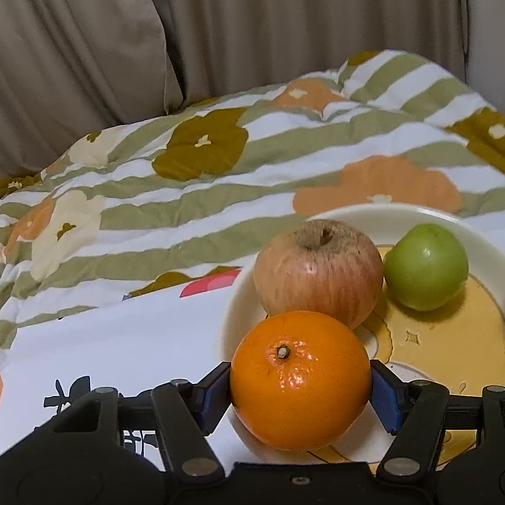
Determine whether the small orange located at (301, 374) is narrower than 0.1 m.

yes

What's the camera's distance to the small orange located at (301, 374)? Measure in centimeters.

12.1 cm, roughly.

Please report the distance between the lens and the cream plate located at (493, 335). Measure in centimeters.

The camera is 19.1 cm from the cream plate located at (493, 335).

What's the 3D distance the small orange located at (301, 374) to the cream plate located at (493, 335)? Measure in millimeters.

approx 141 mm

